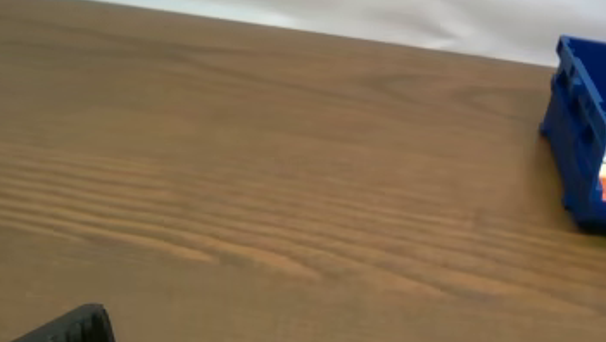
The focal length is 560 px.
Question: Estimate the distance that separates the surface at column 537, row 52 and the surface at column 418, row 253. In mm, please.
Answer: Estimated: 318 mm.

Question: Could you work out the distance between the surface at column 318, row 322 and the surface at column 575, row 57? In mm, please.
Answer: roughly 264 mm

Question: Range to the surface at column 418, row 253? In mm, please.
Answer: The camera is 344 mm from the surface at column 418, row 253.

